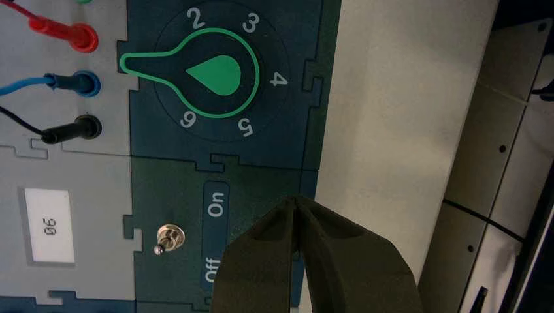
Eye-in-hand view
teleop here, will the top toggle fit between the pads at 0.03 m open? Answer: yes
